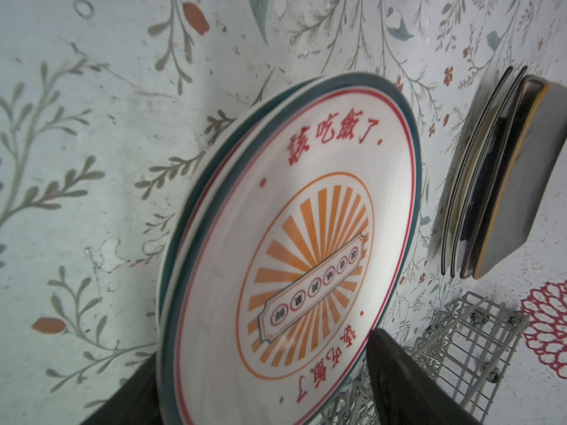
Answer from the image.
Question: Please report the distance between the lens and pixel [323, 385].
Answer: 15.7cm

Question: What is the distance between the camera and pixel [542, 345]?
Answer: 45.0cm

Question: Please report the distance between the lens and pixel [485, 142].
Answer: 24.5cm

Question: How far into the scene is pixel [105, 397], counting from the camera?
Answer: 12.3cm

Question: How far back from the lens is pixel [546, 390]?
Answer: 44.7cm

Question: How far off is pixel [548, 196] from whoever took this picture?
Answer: 43.1cm

